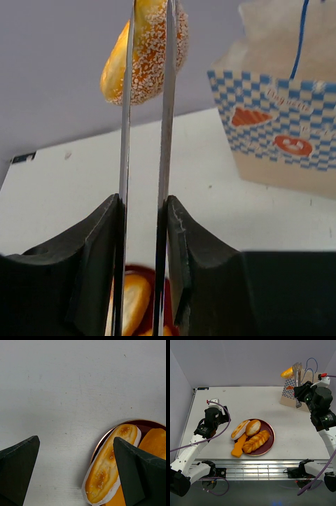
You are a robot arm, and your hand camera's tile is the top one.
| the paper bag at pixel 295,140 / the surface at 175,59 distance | 278 mm |
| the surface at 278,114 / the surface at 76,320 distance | 341 mm |
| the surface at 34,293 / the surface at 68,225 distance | 698 mm |
